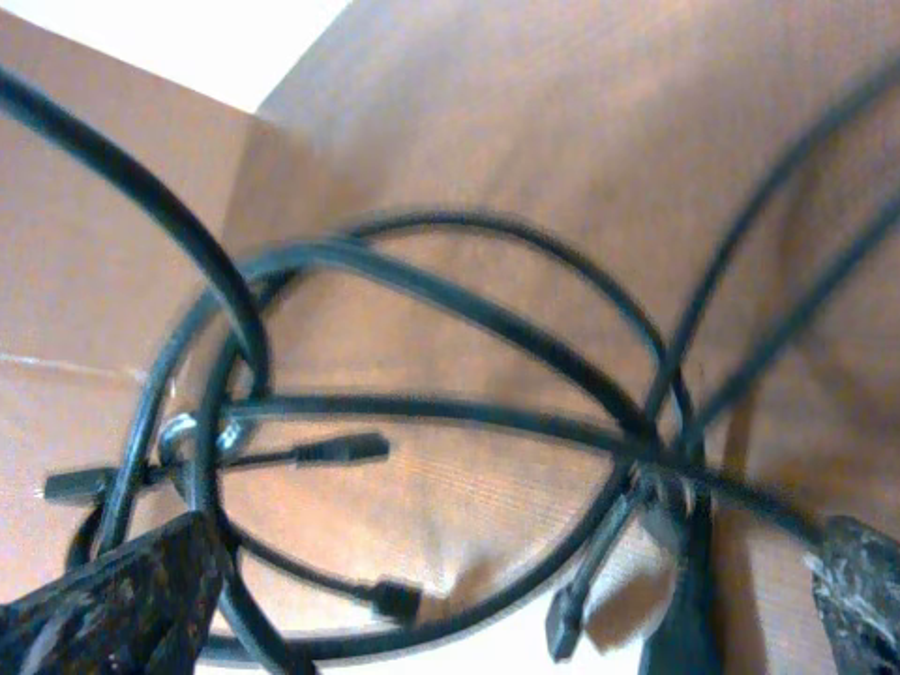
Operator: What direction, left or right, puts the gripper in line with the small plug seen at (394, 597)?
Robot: I'm going with left.
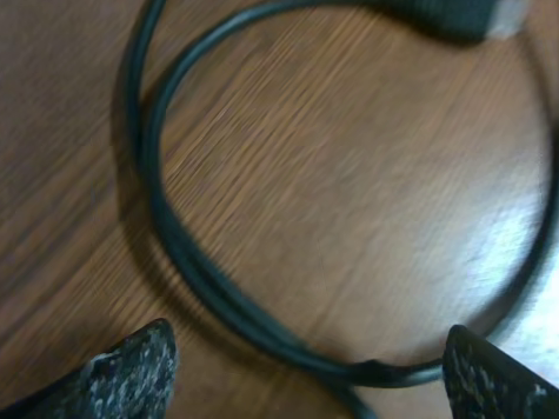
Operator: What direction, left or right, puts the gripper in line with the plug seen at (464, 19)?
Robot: I'm going with right.
